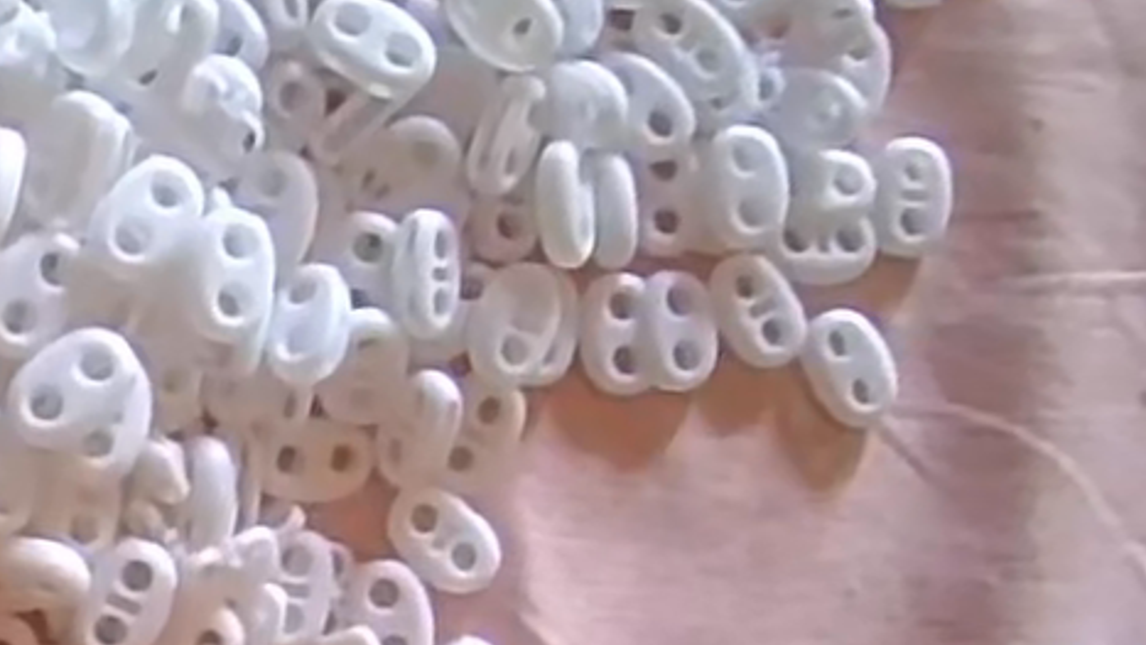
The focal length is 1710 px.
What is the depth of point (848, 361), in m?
0.319
